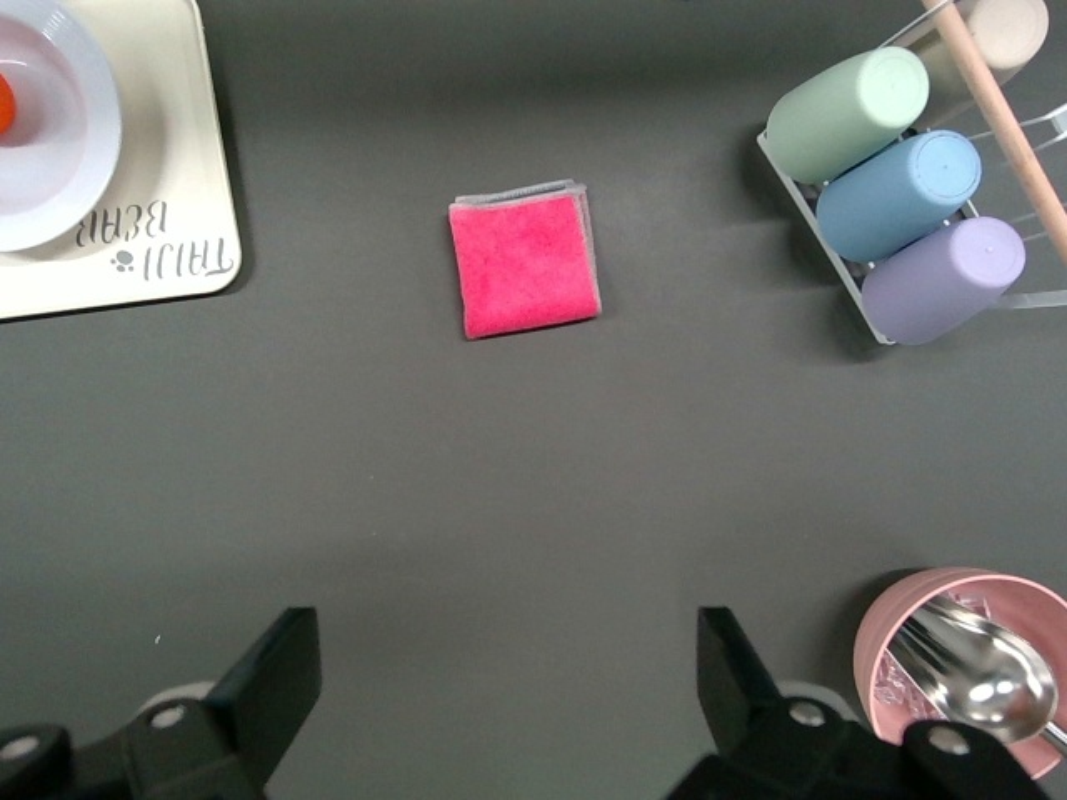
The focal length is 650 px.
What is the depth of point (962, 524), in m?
0.61
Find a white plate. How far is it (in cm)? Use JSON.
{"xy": [60, 145], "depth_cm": 55.7}
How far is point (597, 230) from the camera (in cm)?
57.8
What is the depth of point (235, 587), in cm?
60.5
